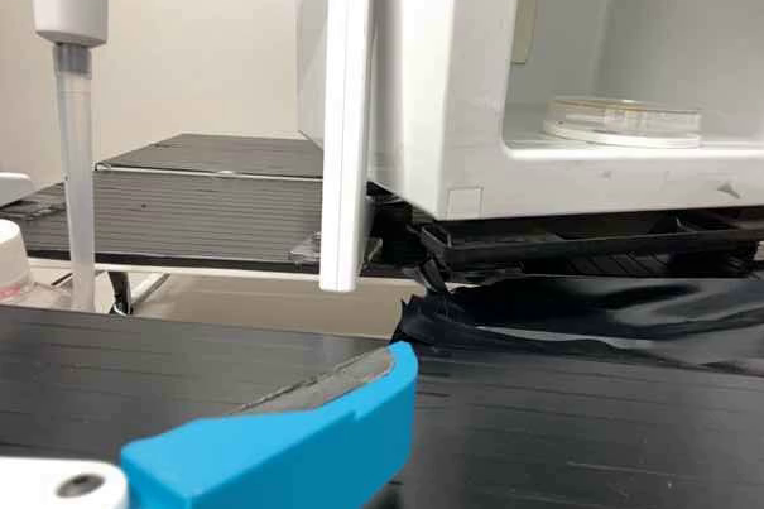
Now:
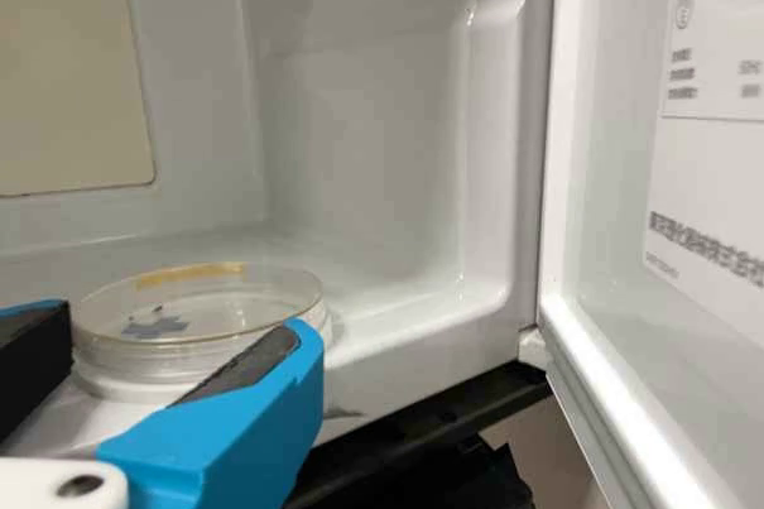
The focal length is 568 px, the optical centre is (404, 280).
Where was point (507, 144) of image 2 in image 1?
out of view
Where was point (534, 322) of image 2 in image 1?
out of view
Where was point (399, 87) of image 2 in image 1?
[757, 1]
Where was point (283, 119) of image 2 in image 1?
[627, 29]
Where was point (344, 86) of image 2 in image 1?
[701, 1]
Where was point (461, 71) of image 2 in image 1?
out of view
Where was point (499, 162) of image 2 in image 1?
out of view
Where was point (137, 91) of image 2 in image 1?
out of view
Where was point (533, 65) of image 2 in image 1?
out of view
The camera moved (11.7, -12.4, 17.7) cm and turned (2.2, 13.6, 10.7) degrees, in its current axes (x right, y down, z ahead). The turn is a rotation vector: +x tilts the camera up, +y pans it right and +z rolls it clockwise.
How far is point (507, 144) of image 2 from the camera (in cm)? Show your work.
Same point in image 1: out of view, so can't triangulate
Estimated depth ≈ 24.8 cm
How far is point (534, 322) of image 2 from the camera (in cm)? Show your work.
Same point in image 1: out of view, so can't triangulate
Estimated depth ≈ 28.3 cm
